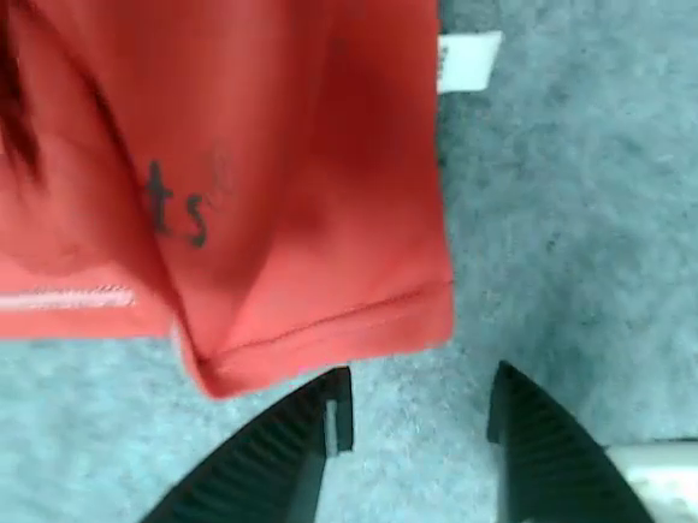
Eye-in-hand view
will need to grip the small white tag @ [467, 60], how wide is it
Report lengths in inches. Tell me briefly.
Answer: The breadth of the small white tag @ [467, 60] is about 0.5in.
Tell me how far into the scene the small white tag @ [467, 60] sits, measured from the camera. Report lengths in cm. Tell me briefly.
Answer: The camera is separated from the small white tag @ [467, 60] by 12.5cm.
